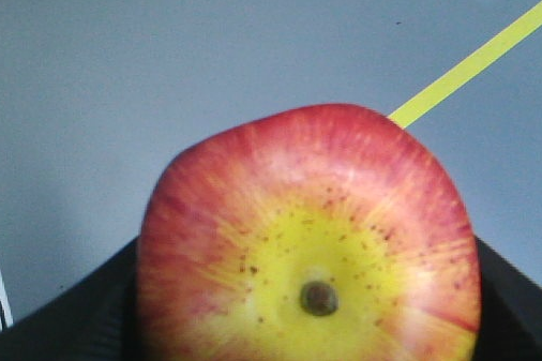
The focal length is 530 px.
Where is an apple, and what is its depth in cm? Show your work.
Position in the image: (309, 267)
Endpoints: (138, 256), (476, 256)
Apparent size = 476 - 138 = 338 px
Actual size ≈ 6.1 cm
Distance = focal length · actual size / apparent size = 530 · 6.1 / 338 = 9.6 cm
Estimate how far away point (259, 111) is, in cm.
136.1
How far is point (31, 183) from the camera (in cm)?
136.5
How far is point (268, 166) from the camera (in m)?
0.099
